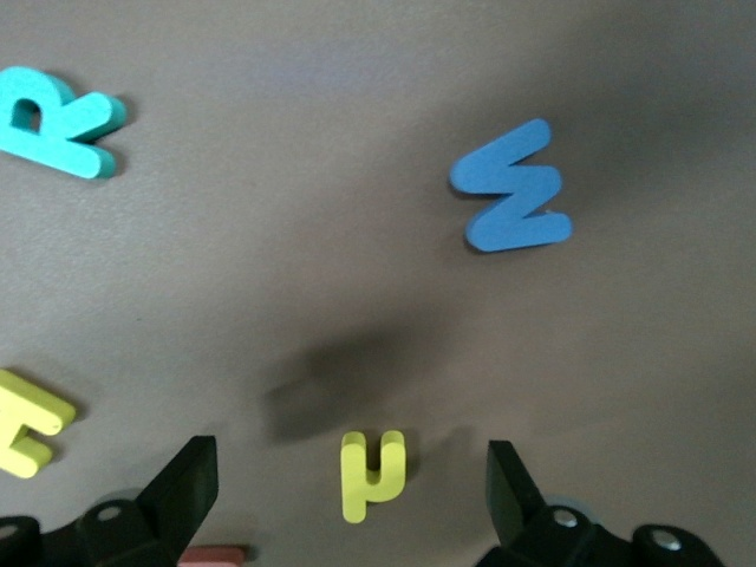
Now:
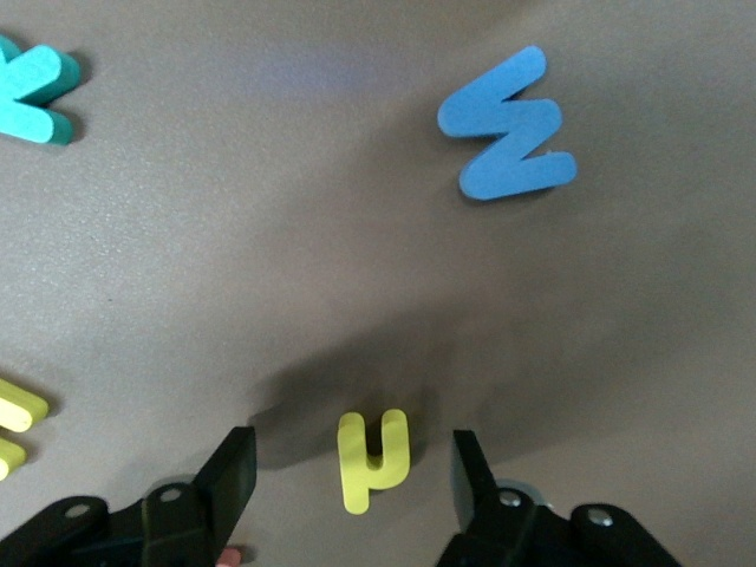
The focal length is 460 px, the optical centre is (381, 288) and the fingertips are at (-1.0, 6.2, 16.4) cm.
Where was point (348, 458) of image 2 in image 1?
[349, 473]
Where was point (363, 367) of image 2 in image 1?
[367, 391]
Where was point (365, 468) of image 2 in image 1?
[364, 482]
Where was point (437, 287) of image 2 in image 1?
[439, 323]
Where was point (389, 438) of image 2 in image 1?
[387, 457]
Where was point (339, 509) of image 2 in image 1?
[339, 518]
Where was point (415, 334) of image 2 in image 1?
[415, 366]
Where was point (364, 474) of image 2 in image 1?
[363, 488]
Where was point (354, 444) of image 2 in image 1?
[356, 461]
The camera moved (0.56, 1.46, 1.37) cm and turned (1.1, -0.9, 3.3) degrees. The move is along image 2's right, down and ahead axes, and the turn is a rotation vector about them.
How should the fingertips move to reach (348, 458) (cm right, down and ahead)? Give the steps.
In image 1: (349, 473)
Lens distortion: small
Without the rotation = (349, 473) rotated by (-1.1, 0.9, -3.3) degrees = (367, 485)
Shift in y = 485 − 458 = 27 px
Pixels from centre = 485 − 288 = 197 px
Depth = (focal length × move down − pixels from centre × move ahead) ÷ shift = (460 × 1.46 − 197 × 1.37) ÷ 27 = (671.6 − 269.89) ÷ 27 = 401.71 ÷ 27 = 14.9 cm
Right of the camera = (x − centre x) × depth ÷ focal length = (348 − 381) × 14.9 ÷ 460 = -1.1 cm
Down from the camera = (y − centre y) × depth ÷ focal length = (458 − 288) × 14.9 ÷ 460 = 5.5 cm
Offset = (right, down, depth) − fingertips = (-1.1, 5.5, 14.9) − (-1.0, 6.2, 16.4) = (-0.1, -0.7, -1.5) cm
If I closed now, would that point be between the fingertips? yes
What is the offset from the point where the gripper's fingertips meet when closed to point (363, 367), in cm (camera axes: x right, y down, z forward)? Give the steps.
In image 1: (367, 391)
Lens distortion: small
Without the rotation = (367, 391) rotated by (-1.1, 0.9, -3.3) degrees = (380, 401)
Shift in y = 401 − 367 = 34 px
Pixels from centre = 401 − 288 = 113 px
Depth = (focal length × move down − pixels from centre × move ahead) ÷ shift = (460 × 1.46 − 113 × 1.37) ÷ 34 = (671.6 − 154.81) ÷ 34 = 516.79 ÷ 34 = 15.2 cm
Right of the camera = (x − centre x) × depth ÷ focal length = (363 − 381) × 15.2 ÷ 460 = -0.6 cm
Down from the camera = (y − centre y) × depth ÷ focal length = (367 − 288) × 15.2 ÷ 460 = 2.6 cm
Offset = (right, down, depth) − fingertips = (-0.6, 2.6, 15.2) − (-1.0, 6.2, 16.4) = (0.4, -3.6, -1.2) cm
If I closed now, would that point be between the fingertips? no
